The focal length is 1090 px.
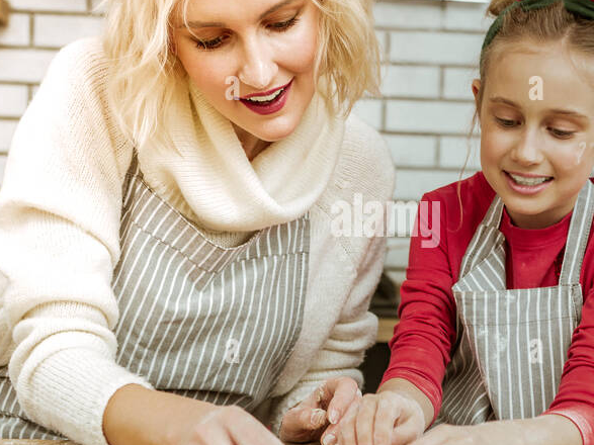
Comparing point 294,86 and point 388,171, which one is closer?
point 294,86

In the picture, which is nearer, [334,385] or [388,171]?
[334,385]

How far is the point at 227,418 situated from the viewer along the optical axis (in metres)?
1.18

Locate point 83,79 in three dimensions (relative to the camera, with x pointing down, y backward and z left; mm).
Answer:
(-216, -1699, 322)

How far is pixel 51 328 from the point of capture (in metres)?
1.46

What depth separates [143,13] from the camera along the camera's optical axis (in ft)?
5.15

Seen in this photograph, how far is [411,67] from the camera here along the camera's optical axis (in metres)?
3.20

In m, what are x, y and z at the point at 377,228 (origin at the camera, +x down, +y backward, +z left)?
(0.01, -1.89, -0.14)

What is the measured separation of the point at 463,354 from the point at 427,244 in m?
0.19

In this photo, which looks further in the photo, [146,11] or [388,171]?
[388,171]

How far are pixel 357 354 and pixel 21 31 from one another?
1.73 meters

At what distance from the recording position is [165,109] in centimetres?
166

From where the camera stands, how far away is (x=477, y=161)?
315 cm

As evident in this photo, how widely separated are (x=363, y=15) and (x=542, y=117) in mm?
350

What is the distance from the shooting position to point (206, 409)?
133 centimetres

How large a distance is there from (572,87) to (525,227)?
27 cm

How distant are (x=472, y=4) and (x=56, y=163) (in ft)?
6.12

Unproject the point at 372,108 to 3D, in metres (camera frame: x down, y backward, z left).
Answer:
(-0.33, -3.19, -0.22)

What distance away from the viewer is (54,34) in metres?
3.20

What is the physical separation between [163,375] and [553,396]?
606mm

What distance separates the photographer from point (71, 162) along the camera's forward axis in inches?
64.0
